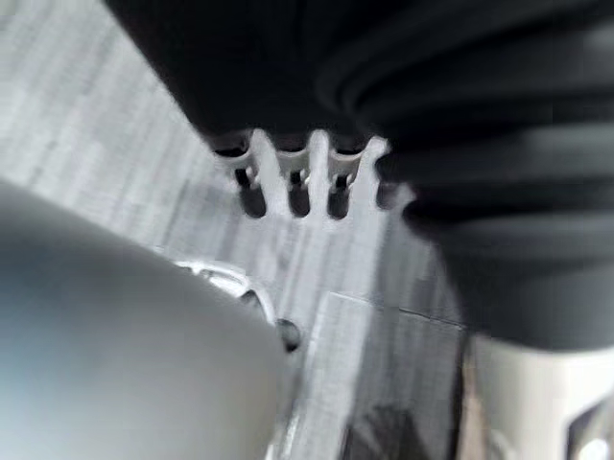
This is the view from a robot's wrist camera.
Query: Range to the spot at pixel (x=113, y=264)? Round it.
Result: 9 centimeters
Query: Which is closest to the camera between the spot at pixel (x=159, y=264) and the spot at pixel (x=131, y=301)?
Result: the spot at pixel (x=131, y=301)
Query: Camera distance of the spot at pixel (x=151, y=255)? Round it.
Result: 11 centimeters
Query: From this vantage point, how far off is the spot at pixel (x=254, y=256)? Round it.
Result: 60 centimeters
Query: I'd like the distance from the camera to the spot at pixel (x=157, y=180). Round it.
Result: 60 centimeters
Query: In this picture, how far from the camera is the spot at pixel (x=199, y=372)? Round it.
Result: 10 centimeters
Query: Taking depth into account, what's the distance between the spot at pixel (x=131, y=301) and the spot at pixel (x=159, y=264)? Round it.
Result: 2 centimeters
Query: In the actual world, the spot at pixel (x=113, y=264) is how far from the spot at pixel (x=151, y=255)? Round it.
Result: 2 centimeters
